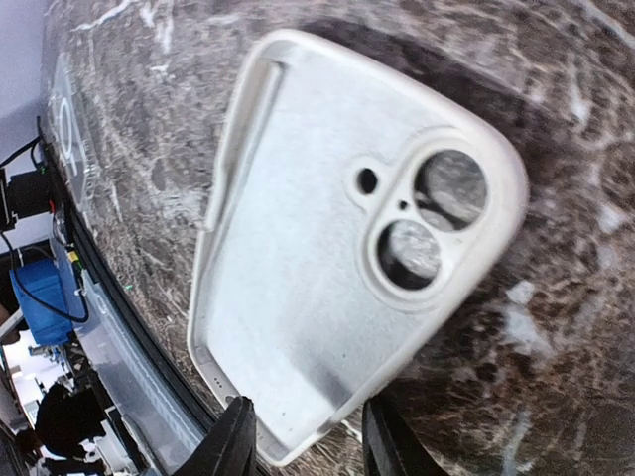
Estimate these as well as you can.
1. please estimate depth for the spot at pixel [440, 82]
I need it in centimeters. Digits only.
6.1
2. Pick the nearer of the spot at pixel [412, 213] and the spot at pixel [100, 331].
spot at pixel [412, 213]
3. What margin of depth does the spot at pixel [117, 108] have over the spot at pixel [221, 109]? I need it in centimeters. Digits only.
6.3
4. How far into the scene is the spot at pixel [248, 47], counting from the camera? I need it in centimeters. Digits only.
9.2
